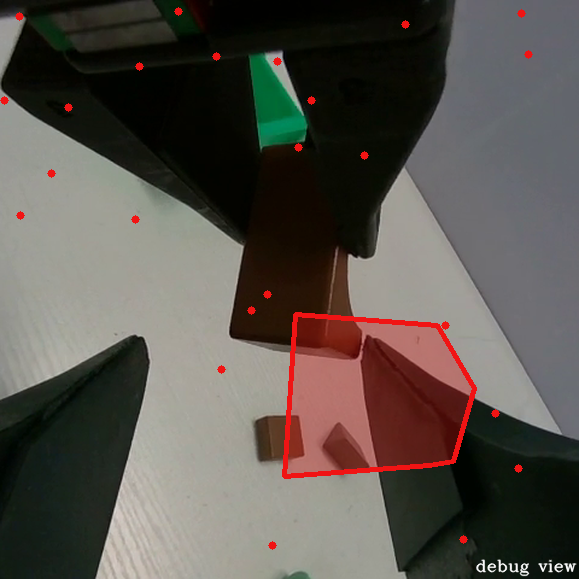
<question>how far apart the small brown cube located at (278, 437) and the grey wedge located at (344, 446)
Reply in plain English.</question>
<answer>It's about 0.059 m.</answer>
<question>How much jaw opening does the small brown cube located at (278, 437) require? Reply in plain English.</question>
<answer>Best guess: 0.032 m.</answer>
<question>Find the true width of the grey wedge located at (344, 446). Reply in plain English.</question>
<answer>About 0.036 m.</answer>
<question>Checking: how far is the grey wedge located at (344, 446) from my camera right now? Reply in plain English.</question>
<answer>Estimated at 0.359 m.</answer>
